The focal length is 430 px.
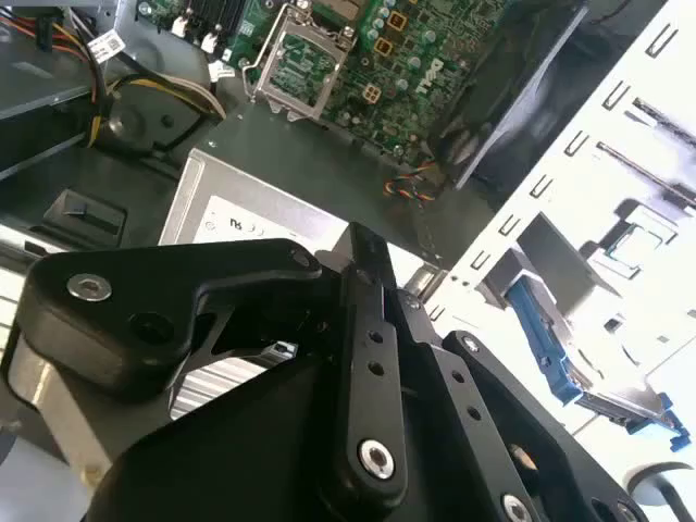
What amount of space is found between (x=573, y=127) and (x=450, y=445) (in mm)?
156

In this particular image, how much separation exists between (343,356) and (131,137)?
34.3cm

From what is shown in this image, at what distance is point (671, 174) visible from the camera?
1.167 feet

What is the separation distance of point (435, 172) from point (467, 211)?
0.07 meters

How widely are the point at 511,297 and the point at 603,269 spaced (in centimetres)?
10.3

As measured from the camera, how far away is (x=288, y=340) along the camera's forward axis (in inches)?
4.48

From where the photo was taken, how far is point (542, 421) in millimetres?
90

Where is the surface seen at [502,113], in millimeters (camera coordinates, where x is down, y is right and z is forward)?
(-67, 71, 195)

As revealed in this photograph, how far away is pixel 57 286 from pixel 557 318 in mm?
355

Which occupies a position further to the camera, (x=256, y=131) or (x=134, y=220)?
(x=134, y=220)

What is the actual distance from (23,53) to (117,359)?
30.7 centimetres

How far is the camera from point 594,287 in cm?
25.6

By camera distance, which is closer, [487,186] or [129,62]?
[487,186]

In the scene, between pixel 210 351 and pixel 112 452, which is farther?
pixel 210 351

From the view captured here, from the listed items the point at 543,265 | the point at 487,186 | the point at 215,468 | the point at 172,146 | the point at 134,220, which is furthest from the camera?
the point at 172,146

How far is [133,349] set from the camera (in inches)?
2.54

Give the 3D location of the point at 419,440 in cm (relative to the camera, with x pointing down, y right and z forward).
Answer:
(3.3, 1.3, 7.8)

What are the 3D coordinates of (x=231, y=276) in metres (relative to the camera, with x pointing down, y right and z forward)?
(0.004, -0.025, 0.092)

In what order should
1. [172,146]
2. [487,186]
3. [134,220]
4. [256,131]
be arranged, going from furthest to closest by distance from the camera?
[172,146] → [134,220] → [256,131] → [487,186]

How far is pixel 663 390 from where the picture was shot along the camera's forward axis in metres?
0.50

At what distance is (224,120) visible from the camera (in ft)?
0.81

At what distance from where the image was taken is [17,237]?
0.21 meters

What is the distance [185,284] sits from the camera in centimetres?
8.3
